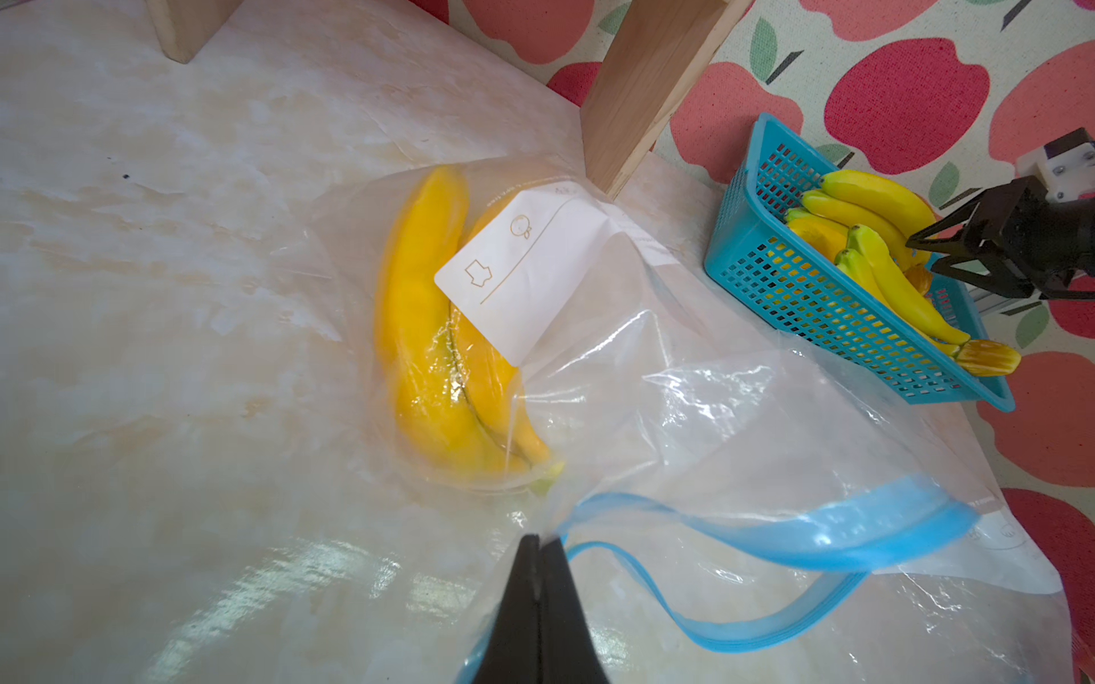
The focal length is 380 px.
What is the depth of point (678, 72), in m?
0.316
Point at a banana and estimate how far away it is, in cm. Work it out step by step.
Pixel: (907, 300)
Opposite edges: (849, 231), (950, 343)
Size in pixels = √((950 - 849)² + (343 - 231)²) = 151 px
Actual size ≈ 15.5 cm
Distance from the camera = focal length × actual size / size in pixels = 380 × 15.5 / 151 = 39.0 cm
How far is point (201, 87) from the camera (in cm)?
30.2
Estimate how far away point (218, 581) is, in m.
0.178
